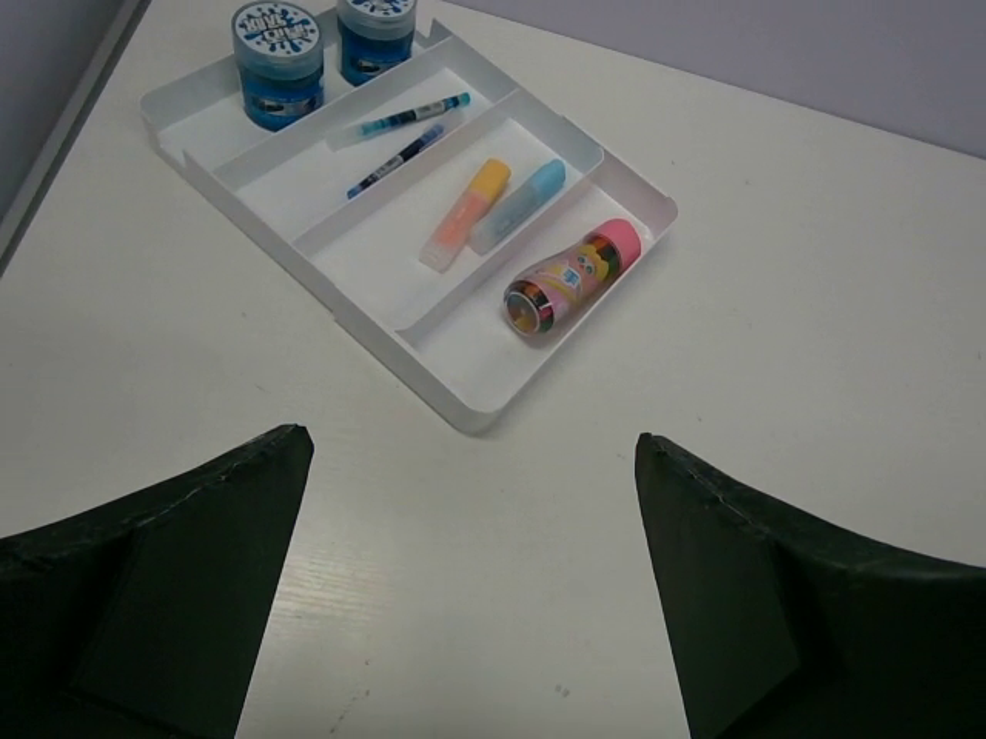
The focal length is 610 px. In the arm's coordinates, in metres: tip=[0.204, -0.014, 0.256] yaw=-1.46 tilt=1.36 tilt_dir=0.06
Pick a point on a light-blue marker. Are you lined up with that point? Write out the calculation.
Light-blue marker: pixel (546, 183)
Going straight down, the gripper lands at: (379, 584)
Offset right in the image ≈ 0.101 m
Offset up in the image ≈ 0.315 m
Image right, in the arm's axes = (cos(yaw), sin(yaw)) = (cos(-1.46), sin(-1.46)) = (0.111, -0.994)
Image up, in the arm's axes = (-sin(yaw), cos(yaw)) = (0.994, 0.111)
Move = offset right × image right + offset up × image up = 0.101 × (0.111, -0.994) + 0.315 × (0.994, 0.111) = (0.324, -0.065) m
Goal = tip + move = (0.204, -0.014) + (0.324, -0.065) = (0.528, -0.079) m
Distance to move = √(0.324² + (-0.065)²) = 0.330 m
Lined up (within 0.02 m)? 0.330 ≥ 0.02, so no
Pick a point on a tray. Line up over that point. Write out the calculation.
Tray: pixel (436, 327)
Going straight down, the gripper lands at: (379, 584)
Offset right in the image ≈ 0.023 m
Offset up in the image ≈ 0.179 m
Image right, in the arm's axes = (cos(yaw), sin(yaw)) = (cos(-1.46), sin(-1.46)) = (0.111, -0.994)
Image up, in the arm's axes = (-sin(yaw), cos(yaw)) = (0.994, 0.111)
Move = offset right × image right + offset up × image up = 0.023 × (0.111, -0.994) + 0.179 × (0.994, 0.111) = (0.180, -0.003) m
Goal = tip + move = (0.204, -0.014) + (0.180, -0.003) = (0.384, -0.017) m
Distance to move = √(0.180² + (-0.003)²) = 0.180 m
Lined up before moving (within 0.02 m)? 0.180 ≥ 0.02, so no
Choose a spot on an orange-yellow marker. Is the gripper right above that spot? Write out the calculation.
Orange-yellow marker: pixel (487, 185)
Going straight down, the gripper lands at: (379, 584)
Offset right in the image ≈ 0.054 m
Offset up in the image ≈ 0.306 m
Image right, in the arm's axes = (cos(yaw), sin(yaw)) = (cos(-1.46), sin(-1.46)) = (0.111, -0.994)
Image up, in the arm's axes = (-sin(yaw), cos(yaw)) = (0.994, 0.111)
Move = offset right × image right + offset up × image up = 0.054 × (0.111, -0.994) + 0.306 × (0.994, 0.111) = (0.310, -0.020) m
Goal = tip + move = (0.204, -0.014) + (0.310, -0.020) = (0.514, -0.034) m
Distance to move = √(0.310² + (-0.020)²) = 0.311 m
Lined up (within 0.02 m)? 0.311 ≥ 0.02, so no
